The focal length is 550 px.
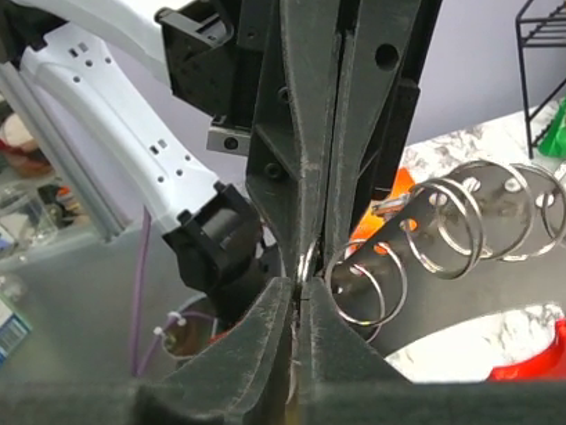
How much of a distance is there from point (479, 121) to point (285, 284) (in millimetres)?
699

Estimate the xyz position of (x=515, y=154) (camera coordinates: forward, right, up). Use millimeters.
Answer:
(655, 288, 72)

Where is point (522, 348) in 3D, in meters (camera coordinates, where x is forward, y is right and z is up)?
(0.436, 0.199, -0.113)

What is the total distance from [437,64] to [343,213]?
2.069ft

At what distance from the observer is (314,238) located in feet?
0.503

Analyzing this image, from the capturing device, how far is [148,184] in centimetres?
49.6

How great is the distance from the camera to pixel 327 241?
154mm

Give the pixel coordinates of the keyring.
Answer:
(478, 240)

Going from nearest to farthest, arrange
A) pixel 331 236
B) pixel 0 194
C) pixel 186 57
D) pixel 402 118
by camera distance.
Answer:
pixel 331 236 < pixel 402 118 < pixel 186 57 < pixel 0 194

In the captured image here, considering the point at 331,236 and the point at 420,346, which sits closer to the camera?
the point at 331,236

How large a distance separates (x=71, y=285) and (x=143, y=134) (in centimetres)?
38.8

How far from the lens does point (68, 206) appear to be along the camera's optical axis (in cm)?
220.5

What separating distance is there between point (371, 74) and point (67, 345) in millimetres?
622

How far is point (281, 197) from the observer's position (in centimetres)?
20.5

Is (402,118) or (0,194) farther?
(0,194)

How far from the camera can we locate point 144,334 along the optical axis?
641 mm

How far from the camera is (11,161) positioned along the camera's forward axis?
2.379 meters

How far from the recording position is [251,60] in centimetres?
21.5
